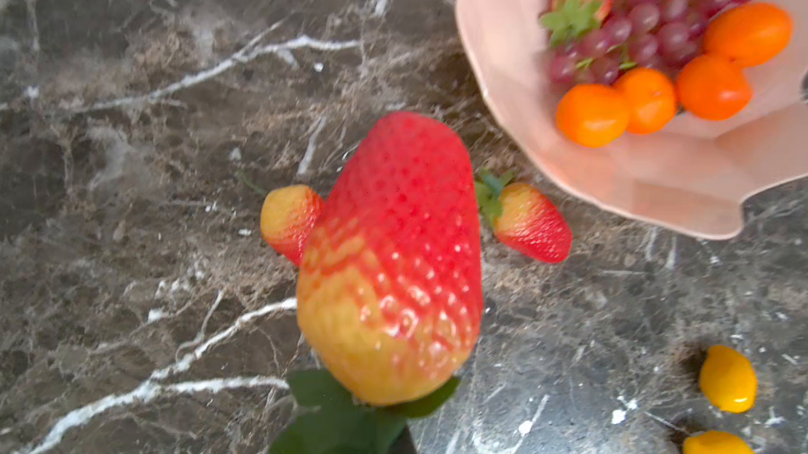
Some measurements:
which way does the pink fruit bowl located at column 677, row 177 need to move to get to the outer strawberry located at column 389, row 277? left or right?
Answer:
left
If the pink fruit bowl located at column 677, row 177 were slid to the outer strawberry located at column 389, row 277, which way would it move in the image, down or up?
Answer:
down
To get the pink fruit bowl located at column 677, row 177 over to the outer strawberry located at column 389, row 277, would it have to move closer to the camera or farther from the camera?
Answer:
closer
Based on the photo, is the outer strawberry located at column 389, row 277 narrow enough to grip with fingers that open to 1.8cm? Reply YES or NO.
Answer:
NO
